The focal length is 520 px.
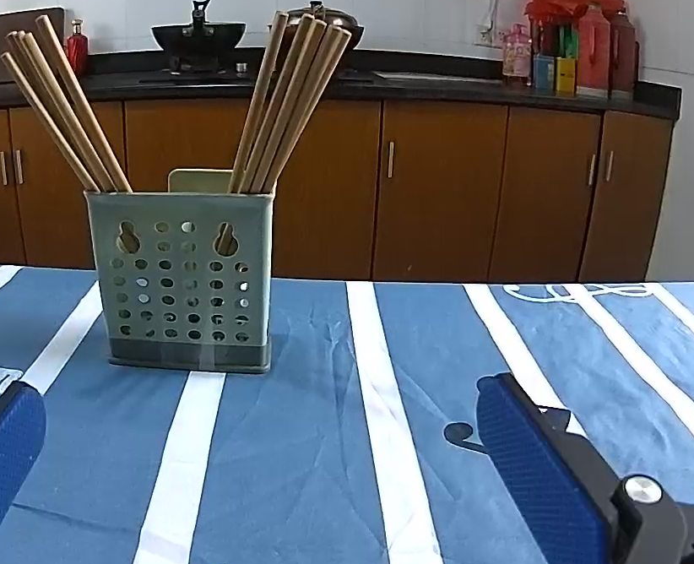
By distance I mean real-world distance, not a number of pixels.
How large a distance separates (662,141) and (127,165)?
1902 mm

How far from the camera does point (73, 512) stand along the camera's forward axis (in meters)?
0.25

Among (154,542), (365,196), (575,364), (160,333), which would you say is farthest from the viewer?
(365,196)

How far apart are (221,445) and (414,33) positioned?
1991mm

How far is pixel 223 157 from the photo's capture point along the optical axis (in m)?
1.48

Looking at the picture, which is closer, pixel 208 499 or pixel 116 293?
pixel 208 499

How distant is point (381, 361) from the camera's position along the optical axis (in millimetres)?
433

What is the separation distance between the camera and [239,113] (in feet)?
4.69

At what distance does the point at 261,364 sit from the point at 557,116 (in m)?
1.53

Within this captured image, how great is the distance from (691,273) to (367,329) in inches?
68.05

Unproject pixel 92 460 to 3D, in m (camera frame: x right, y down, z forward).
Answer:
(-0.156, 0.118, 0.290)

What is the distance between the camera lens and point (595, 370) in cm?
43.5

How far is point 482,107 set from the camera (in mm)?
1535

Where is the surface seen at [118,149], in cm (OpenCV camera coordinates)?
(-67.4, -39.2, 140.9)

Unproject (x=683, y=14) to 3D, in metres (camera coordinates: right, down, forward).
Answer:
(1.332, -0.942, 1.483)

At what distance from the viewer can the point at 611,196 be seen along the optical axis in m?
1.73

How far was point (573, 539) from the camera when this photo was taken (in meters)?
0.07

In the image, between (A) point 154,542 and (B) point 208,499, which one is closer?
(A) point 154,542

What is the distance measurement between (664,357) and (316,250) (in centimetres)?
127.8

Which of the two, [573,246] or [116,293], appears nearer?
[116,293]

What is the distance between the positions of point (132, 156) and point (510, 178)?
1203 mm

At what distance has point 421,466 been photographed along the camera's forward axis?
0.32 metres

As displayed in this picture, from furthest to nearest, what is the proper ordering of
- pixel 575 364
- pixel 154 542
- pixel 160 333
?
pixel 575 364, pixel 160 333, pixel 154 542
